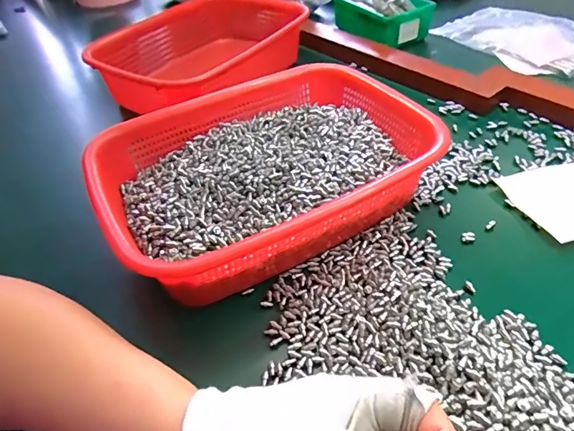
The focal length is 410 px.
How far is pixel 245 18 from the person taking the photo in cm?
68.3

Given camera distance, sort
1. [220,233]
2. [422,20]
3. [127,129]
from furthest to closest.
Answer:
[422,20], [127,129], [220,233]

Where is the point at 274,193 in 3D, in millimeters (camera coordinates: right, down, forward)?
(-11, -19, 351)

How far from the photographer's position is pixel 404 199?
14.41 inches

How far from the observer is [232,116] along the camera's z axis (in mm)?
434

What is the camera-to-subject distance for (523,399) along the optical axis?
23.9cm

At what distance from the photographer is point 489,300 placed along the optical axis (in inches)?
12.09

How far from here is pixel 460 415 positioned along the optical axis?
0.24 m

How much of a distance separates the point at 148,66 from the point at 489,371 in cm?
59.1

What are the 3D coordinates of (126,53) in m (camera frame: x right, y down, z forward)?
(-0.225, -0.227, 0.569)

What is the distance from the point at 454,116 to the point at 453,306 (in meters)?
0.28

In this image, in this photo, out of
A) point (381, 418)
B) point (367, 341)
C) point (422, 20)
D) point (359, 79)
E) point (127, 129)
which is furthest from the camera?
point (422, 20)

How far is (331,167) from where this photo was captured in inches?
14.29

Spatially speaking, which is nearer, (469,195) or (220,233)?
(220,233)

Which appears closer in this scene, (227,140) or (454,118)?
(227,140)

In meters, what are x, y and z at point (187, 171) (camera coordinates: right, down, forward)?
(-0.090, -0.040, 0.365)

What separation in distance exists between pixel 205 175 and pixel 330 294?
0.497 ft

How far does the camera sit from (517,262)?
13.08 inches

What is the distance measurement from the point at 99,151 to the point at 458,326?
1.070 feet

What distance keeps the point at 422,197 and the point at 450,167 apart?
58mm

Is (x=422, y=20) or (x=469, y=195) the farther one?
(x=422, y=20)

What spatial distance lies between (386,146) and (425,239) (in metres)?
0.10

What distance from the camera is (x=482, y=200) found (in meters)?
0.39
